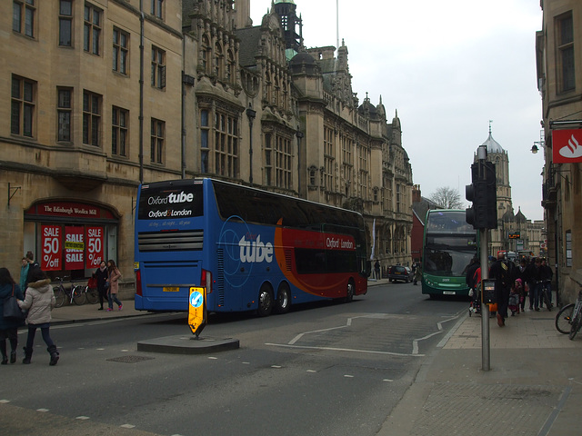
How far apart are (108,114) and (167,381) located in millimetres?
18229

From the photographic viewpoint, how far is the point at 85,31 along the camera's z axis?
936 inches

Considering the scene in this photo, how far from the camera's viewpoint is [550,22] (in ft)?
63.5

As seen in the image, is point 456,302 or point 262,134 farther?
point 262,134

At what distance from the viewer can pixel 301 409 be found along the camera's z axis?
24.3 feet

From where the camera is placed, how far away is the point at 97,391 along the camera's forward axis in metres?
8.08

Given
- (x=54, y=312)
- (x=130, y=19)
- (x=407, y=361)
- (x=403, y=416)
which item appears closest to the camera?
(x=403, y=416)

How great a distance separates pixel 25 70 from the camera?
2111 cm

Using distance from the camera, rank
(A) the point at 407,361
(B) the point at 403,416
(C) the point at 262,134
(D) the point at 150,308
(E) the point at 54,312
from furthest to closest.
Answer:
(C) the point at 262,134, (E) the point at 54,312, (D) the point at 150,308, (A) the point at 407,361, (B) the point at 403,416

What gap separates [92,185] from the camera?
76.5 ft

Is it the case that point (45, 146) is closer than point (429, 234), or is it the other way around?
point (45, 146)

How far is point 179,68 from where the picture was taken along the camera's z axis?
3031cm

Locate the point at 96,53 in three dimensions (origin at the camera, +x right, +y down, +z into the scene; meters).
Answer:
(-7.73, -6.57, 24.20)

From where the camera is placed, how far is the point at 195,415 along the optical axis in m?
6.98

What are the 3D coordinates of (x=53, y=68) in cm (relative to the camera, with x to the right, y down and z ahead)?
(-873, -549, 2231)

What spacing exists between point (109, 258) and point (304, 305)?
8461 mm

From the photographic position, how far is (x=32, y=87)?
21.7 m

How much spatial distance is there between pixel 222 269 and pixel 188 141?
50.8 feet

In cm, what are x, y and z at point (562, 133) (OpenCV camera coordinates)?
(642, -199, 1437)

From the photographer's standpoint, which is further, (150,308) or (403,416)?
(150,308)

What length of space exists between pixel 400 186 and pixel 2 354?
6995 centimetres

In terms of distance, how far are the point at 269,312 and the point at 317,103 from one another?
29.7 metres

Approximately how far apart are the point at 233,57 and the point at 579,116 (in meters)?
22.4
